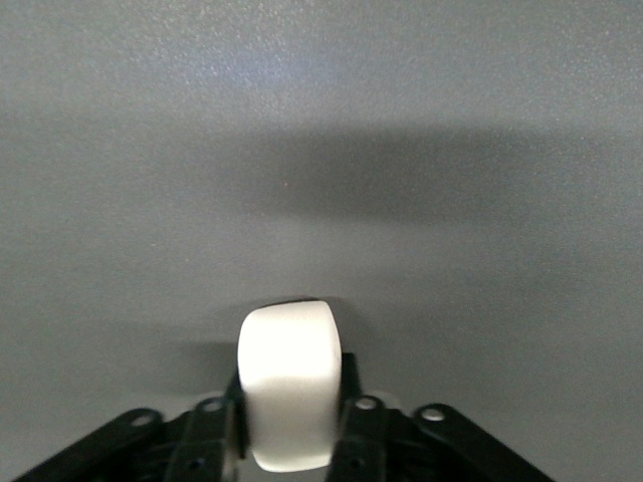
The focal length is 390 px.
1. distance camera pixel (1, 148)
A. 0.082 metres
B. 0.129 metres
B
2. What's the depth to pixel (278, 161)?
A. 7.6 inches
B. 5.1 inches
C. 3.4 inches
B
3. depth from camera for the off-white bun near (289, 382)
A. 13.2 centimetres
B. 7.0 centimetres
A
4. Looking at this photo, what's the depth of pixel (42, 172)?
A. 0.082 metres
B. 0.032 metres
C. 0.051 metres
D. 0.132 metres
D
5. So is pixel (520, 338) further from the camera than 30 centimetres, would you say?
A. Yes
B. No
B
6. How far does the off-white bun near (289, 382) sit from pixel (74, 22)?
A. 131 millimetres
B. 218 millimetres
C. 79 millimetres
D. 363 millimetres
A
